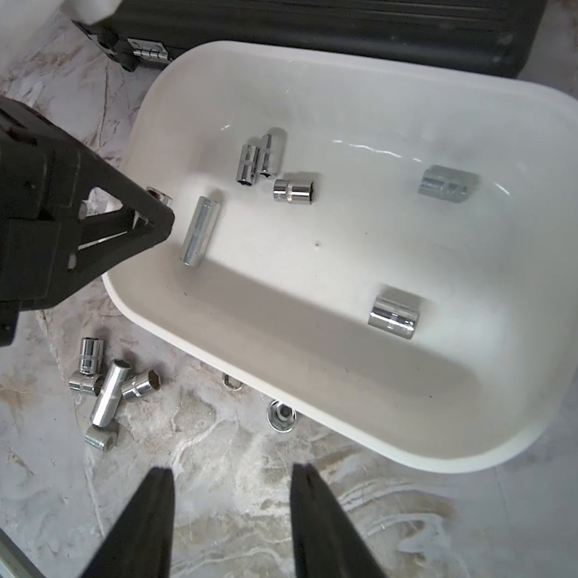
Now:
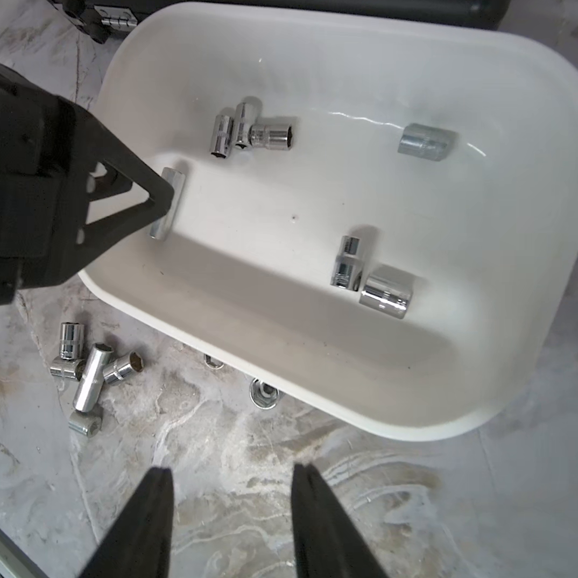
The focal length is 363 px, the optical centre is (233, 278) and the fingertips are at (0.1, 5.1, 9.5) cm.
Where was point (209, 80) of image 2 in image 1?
[238, 111]
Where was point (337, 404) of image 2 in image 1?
[355, 428]
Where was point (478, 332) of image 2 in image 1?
[499, 365]
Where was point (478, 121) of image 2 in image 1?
[503, 162]
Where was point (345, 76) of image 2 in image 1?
[370, 113]
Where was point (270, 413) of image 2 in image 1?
[286, 436]
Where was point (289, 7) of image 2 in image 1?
[318, 50]
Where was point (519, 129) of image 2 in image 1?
[540, 172]
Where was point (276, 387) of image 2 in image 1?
[292, 408]
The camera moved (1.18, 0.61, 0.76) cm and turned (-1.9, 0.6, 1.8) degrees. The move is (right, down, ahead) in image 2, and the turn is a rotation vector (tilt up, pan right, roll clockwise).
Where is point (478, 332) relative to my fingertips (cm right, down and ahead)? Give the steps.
Same point in image 1: (499, 365)
Lens distortion: small, but non-square pixels can throw off triangulation
Estimated depth: about 19.2 cm
Right of the camera: about 13.0 cm
Down from the camera: about 2.7 cm
From the fingertips = (right, down, depth) - fingertips = (13.0, 2.7, 19.2) - (0.1, 5.1, 9.5) = (12.9, -2.4, 9.7) cm
Between the fingers? no
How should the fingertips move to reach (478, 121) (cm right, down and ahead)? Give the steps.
Same point in image 1: (503, 162)
Lens distortion: small, but non-square pixels can throw off triangulation
Estimated depth: about 19.0 cm
Right of the camera: about 12.9 cm
Down from the camera: about -7.7 cm
From the fingertips = (right, down, depth) - fingertips = (12.9, -7.7, 19.0) - (0.1, 5.1, 9.5) = (12.8, -12.8, 9.5) cm
Between the fingers? no
